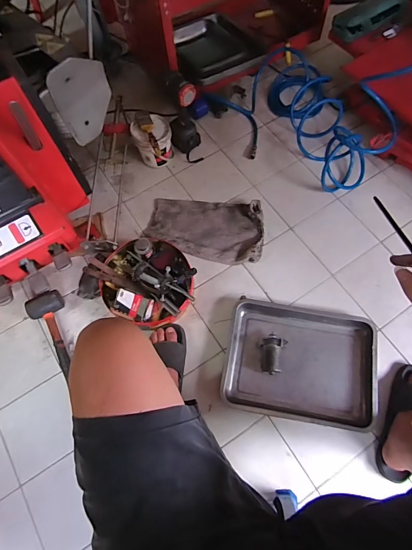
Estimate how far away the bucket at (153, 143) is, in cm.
112.6
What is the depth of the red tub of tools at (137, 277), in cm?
94.8
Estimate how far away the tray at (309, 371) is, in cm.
90.6
